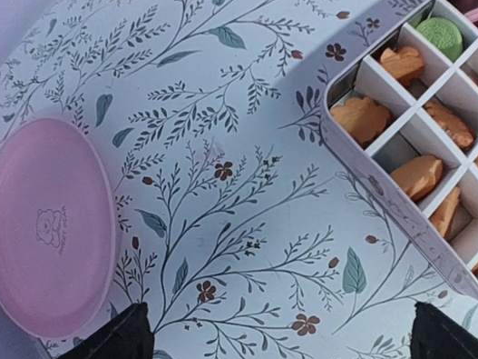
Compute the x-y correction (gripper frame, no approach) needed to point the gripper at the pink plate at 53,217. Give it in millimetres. Shift 207 mm to the left and 51 mm down.
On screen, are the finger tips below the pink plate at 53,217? Yes.
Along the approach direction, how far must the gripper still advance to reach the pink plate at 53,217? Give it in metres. 0.123 m in the pointing direction.
